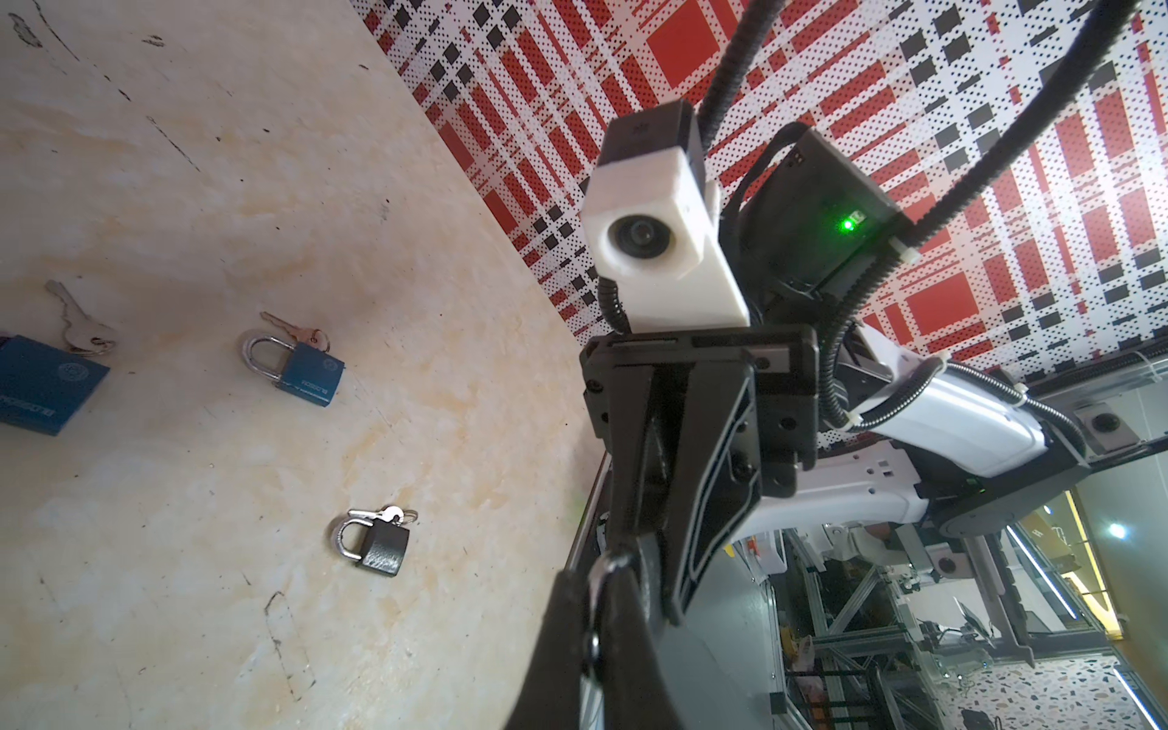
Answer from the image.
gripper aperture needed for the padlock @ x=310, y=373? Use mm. around 34 mm
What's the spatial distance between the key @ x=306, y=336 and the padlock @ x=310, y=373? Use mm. around 38 mm
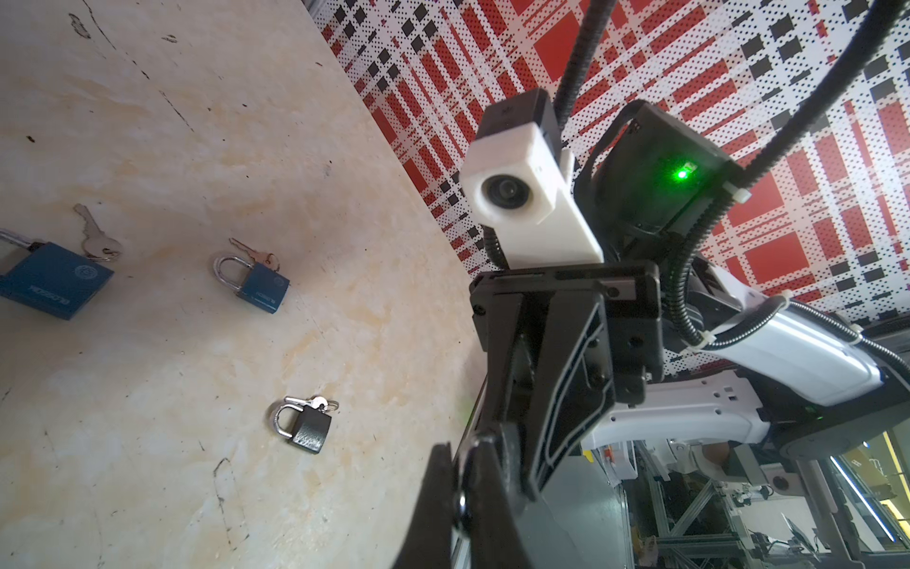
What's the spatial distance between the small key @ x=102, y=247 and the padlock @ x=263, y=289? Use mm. around 106 mm
